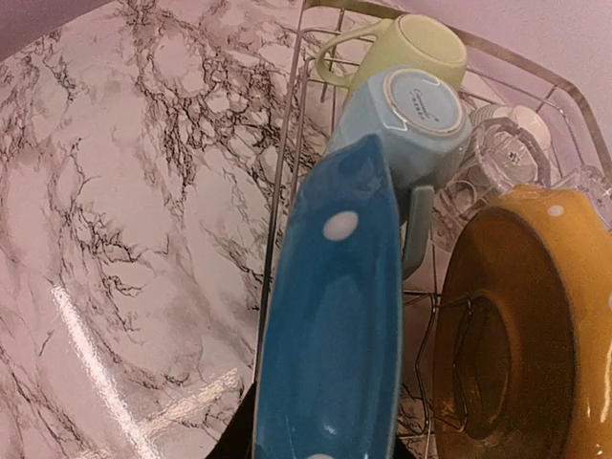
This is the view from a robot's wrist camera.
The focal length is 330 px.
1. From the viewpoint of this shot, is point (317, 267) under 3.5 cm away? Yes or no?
No.
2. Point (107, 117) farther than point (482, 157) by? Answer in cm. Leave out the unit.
10.2
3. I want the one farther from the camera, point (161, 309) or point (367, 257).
point (161, 309)
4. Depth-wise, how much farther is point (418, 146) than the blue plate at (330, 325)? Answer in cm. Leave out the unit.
8.9
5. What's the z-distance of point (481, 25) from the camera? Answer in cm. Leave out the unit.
35.0
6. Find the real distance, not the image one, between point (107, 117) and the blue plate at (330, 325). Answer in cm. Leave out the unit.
32.6
